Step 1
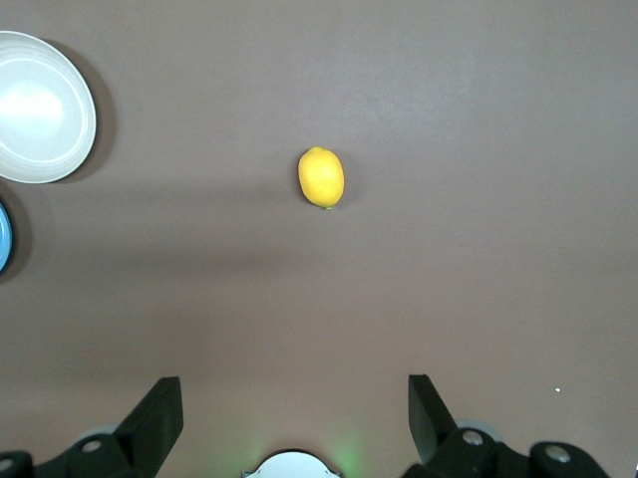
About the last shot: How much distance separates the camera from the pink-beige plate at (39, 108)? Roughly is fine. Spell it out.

five hundred forty-six millimetres

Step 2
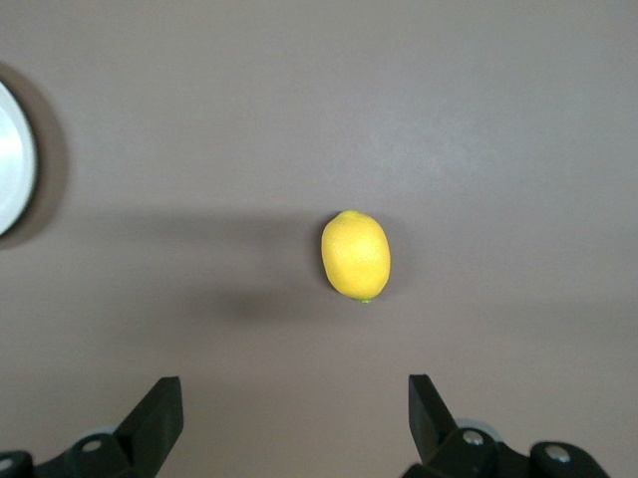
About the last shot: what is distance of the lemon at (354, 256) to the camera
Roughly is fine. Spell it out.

three hundred forty-six millimetres

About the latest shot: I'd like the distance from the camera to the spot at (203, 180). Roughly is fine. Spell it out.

three hundred ninety-eight millimetres

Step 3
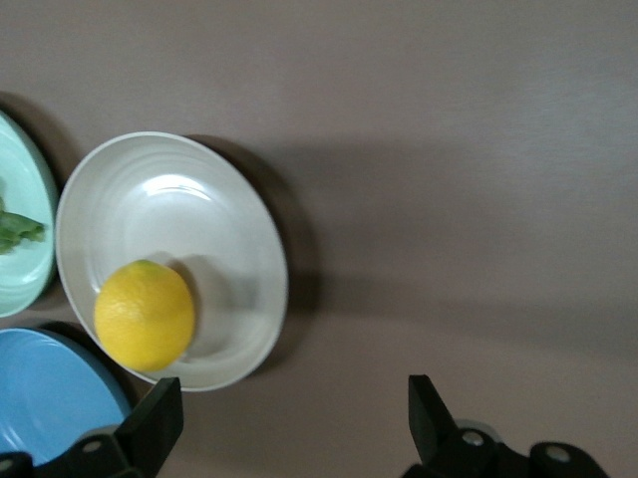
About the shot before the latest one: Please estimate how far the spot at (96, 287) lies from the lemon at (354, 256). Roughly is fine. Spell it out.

two hundred eighty-nine millimetres

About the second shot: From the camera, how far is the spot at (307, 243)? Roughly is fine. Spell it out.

four hundred five millimetres

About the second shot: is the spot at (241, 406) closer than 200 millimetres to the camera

no

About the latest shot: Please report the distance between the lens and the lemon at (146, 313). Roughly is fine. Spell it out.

two hundred fifty-eight millimetres

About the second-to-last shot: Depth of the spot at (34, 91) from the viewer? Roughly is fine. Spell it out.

three hundred ninety millimetres

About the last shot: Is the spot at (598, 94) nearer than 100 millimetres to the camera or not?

no

